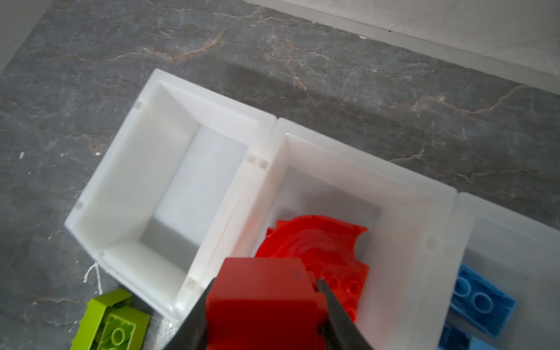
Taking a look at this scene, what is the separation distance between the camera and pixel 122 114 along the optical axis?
270mm

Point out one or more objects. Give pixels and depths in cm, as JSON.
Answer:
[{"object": "red brick", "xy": [260, 291], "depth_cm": 7.1}]

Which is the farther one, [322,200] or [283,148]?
[322,200]

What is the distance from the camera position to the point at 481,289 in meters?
0.151

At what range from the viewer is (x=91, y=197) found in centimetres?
15.8

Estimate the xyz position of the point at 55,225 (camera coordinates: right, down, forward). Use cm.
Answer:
(-27.2, 6.2, 25.0)

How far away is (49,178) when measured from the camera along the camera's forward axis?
10.51 inches

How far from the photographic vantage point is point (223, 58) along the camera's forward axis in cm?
26.2

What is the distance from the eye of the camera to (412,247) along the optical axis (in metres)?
0.120

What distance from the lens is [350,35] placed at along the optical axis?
24.1cm

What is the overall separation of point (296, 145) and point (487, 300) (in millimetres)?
180

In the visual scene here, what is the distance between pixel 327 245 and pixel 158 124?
0.595 feet

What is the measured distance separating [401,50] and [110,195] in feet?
1.092

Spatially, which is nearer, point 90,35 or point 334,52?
point 334,52

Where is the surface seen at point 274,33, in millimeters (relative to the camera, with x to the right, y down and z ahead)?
(8, -174, 258)

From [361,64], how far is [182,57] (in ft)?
0.773

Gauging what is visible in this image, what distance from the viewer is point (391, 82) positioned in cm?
22.1
